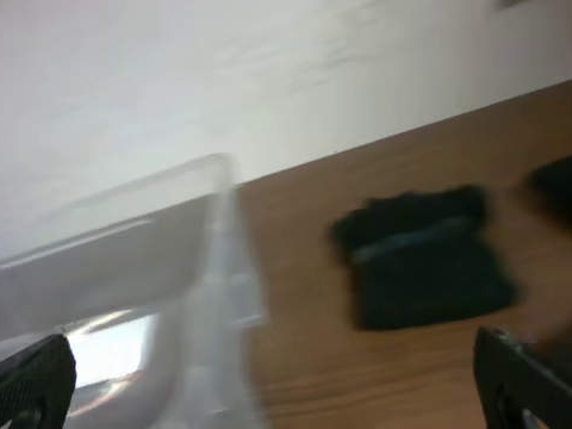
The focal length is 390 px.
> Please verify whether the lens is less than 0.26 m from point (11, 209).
no
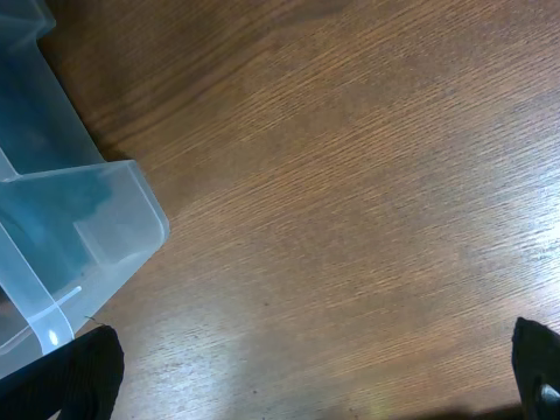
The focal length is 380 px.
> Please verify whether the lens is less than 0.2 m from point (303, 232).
no
